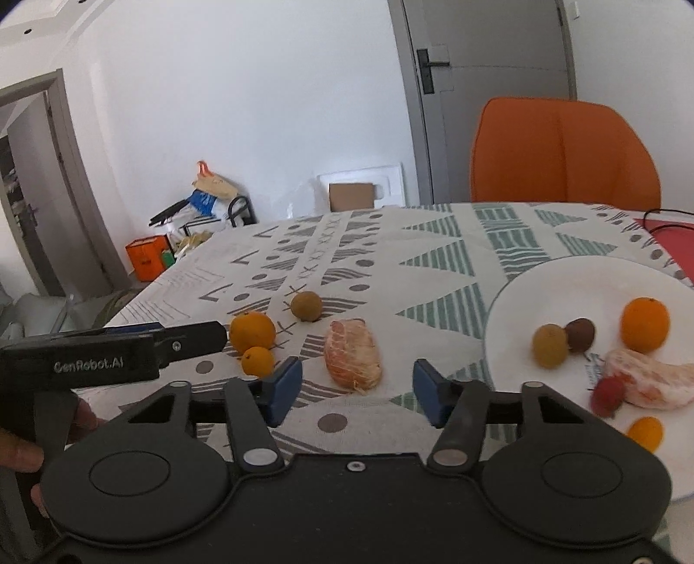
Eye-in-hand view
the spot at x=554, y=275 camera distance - 21.5 centimeters.
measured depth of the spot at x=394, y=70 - 130.8 centimeters.
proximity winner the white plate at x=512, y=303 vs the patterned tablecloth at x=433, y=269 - The white plate.
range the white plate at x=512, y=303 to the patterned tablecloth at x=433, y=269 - 11.7 centimeters.
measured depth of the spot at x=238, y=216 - 177.1 centimeters.
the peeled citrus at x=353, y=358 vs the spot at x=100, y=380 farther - The peeled citrus at x=353, y=358.
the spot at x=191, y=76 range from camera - 145.4 centimeters.
